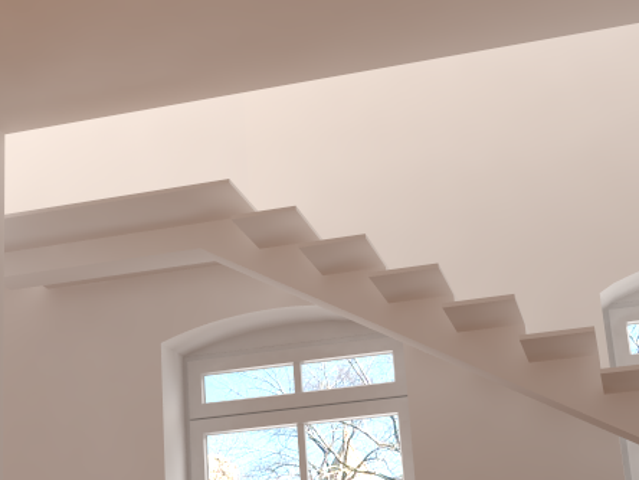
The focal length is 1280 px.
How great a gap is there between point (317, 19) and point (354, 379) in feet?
13.0

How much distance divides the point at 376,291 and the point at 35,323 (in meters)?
2.17

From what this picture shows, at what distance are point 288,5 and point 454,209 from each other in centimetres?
195

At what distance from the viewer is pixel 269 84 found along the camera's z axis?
567 cm

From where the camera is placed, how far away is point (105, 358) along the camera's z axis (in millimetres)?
6847

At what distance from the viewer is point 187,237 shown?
20.3 ft

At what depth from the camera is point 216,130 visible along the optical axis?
7.09 metres

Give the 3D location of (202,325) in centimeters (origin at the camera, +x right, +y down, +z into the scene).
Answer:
(-63, 45, 677)

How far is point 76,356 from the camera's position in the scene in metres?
6.89

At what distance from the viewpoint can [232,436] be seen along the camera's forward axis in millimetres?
8743

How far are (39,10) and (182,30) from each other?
22.7 inches

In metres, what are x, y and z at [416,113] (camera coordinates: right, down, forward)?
(0.52, -0.67, 6.83)

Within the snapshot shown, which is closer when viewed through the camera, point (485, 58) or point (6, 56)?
point (6, 56)

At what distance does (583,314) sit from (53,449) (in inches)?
112

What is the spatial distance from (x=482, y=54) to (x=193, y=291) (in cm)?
199

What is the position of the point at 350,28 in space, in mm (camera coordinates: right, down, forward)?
(125, -860, 5233)

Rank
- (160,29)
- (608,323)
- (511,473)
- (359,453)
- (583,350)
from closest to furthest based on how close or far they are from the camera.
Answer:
(160,29), (583,350), (511,473), (608,323), (359,453)

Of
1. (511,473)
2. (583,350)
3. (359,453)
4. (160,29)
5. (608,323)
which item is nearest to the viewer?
(160,29)

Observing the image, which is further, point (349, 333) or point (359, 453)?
point (359, 453)

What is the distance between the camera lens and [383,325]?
229 inches

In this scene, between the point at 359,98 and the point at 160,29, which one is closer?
the point at 160,29

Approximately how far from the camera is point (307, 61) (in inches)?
216

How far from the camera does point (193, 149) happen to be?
7093 millimetres
